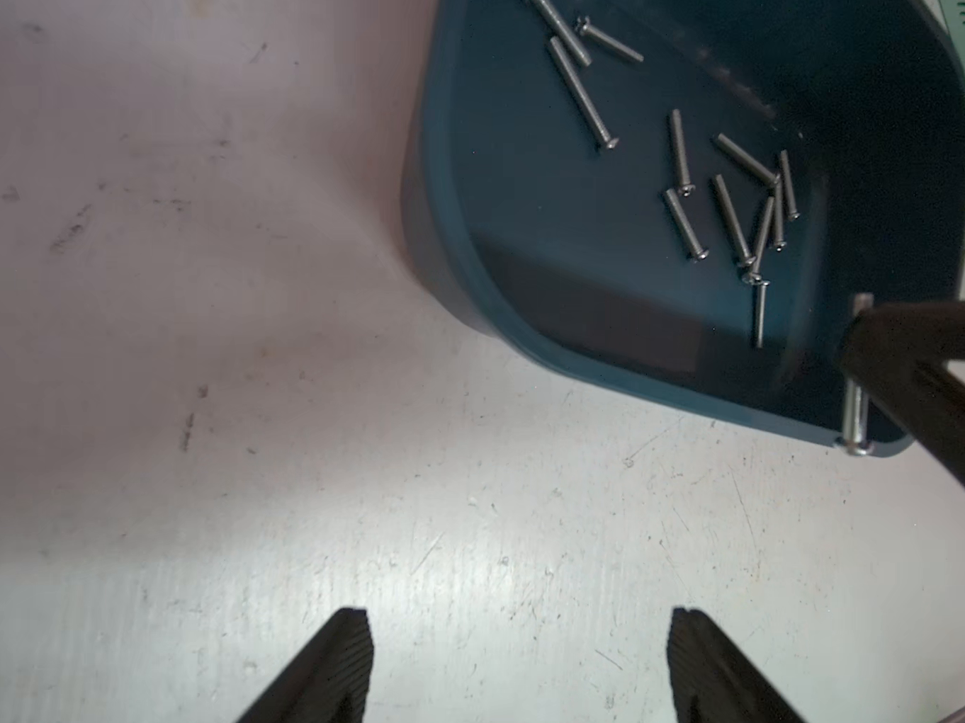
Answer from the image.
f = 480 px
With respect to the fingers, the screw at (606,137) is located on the right.
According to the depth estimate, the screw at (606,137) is 18.6 centimetres from the camera.
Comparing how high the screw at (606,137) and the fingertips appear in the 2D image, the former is higher.
